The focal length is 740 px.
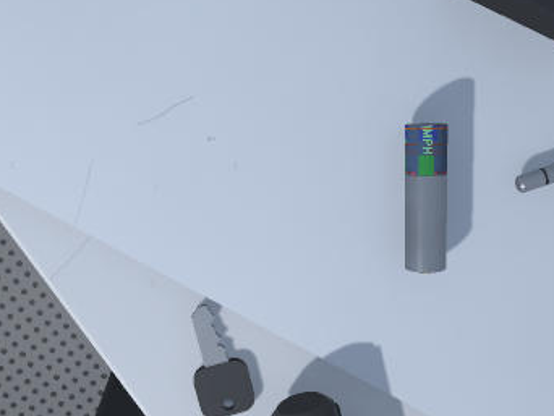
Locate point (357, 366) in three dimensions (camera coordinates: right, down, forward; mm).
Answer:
(29, 57, 264)

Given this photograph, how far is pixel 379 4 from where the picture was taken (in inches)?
9.72

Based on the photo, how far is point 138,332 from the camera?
0.258 m

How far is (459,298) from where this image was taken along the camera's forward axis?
10.40 inches

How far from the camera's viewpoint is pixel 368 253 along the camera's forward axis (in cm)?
25.9

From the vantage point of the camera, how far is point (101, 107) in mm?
243

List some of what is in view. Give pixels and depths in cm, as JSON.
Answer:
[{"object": "battery", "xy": [425, 198], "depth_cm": 24.3}, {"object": "key", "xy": [219, 373], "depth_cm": 25.9}]

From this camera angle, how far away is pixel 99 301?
255mm

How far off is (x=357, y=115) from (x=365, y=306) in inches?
2.67

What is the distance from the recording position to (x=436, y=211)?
244mm

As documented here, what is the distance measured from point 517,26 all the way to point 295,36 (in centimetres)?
7.7

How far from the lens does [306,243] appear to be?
0.256 meters

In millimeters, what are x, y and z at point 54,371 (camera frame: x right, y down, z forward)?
(-353, 260, 1178)
